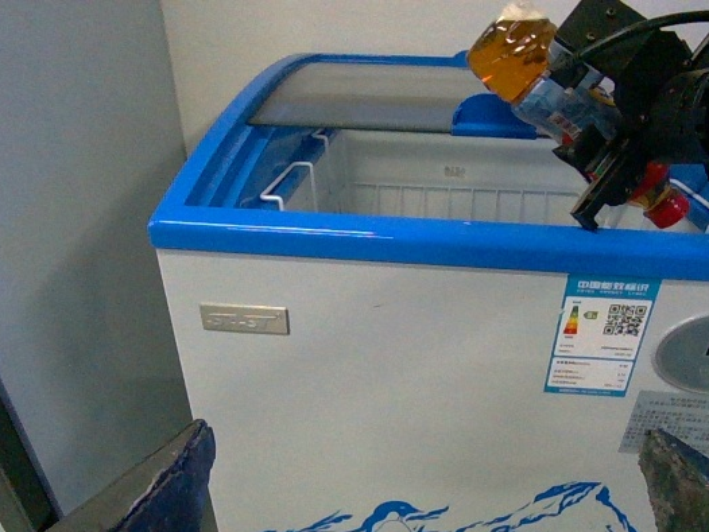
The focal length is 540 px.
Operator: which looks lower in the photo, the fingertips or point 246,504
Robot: Point 246,504
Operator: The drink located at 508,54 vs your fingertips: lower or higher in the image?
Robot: Higher
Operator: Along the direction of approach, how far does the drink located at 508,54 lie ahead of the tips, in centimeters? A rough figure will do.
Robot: 31 cm
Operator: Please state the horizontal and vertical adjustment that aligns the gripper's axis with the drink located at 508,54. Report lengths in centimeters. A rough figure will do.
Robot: Right: 8 cm and up: 5 cm
